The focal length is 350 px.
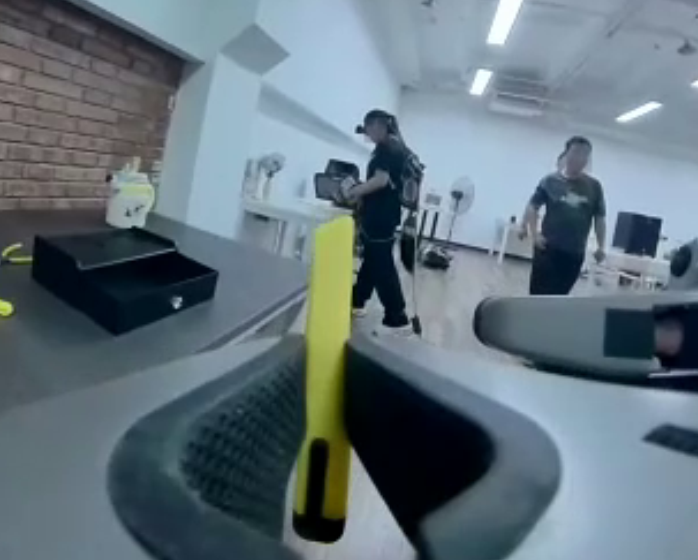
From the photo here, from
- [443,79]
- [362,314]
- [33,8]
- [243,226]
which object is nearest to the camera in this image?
[33,8]

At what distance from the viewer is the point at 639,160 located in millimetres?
4349

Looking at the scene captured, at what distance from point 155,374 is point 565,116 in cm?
588.3

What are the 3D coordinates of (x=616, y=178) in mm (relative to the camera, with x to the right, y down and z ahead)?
(4120, -1266, 4530)

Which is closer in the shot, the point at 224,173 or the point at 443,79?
the point at 224,173

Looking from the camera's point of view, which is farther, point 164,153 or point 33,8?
point 164,153

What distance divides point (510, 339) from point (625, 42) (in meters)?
4.753

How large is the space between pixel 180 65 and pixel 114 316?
4.386ft

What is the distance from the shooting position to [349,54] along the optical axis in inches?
108.71

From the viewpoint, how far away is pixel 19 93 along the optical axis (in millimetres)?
670

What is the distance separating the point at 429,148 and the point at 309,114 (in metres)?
3.009

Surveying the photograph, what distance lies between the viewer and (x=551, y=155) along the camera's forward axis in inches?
179.97

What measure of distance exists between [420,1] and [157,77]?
307.9cm

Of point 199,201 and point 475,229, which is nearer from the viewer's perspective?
point 199,201

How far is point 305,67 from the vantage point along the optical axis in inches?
81.38

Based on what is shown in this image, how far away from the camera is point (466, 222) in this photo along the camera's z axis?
506.3cm

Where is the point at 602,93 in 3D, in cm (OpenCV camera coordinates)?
(399.8, -254.4, 420.8)

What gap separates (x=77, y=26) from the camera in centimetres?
72.7

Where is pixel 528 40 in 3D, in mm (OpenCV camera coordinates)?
(2289, -2721, 3304)

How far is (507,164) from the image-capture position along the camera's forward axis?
4745 mm

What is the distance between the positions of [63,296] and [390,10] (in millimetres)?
4121

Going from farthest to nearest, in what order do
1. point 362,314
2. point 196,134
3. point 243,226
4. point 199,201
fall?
point 362,314, point 243,226, point 199,201, point 196,134

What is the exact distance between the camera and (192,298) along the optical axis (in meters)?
0.593
